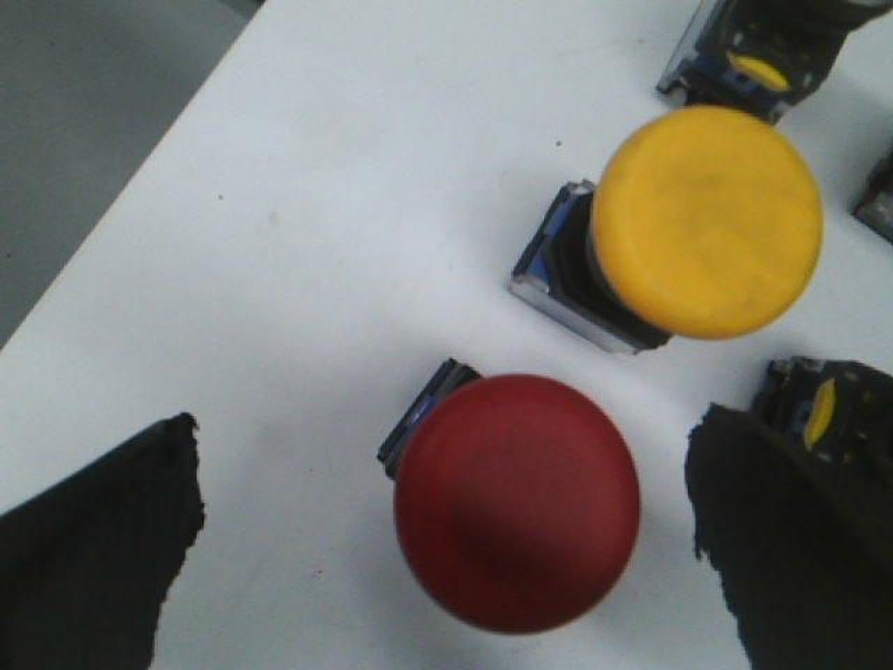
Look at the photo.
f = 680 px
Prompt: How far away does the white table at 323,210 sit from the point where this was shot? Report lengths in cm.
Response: Around 18 cm

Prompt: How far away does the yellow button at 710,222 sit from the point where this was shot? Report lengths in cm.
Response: Around 11 cm

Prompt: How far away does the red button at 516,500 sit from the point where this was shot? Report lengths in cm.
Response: Around 10 cm

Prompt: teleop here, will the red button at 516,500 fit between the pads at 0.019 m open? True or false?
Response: False

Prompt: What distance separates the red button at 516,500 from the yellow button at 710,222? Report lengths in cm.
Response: Around 5 cm

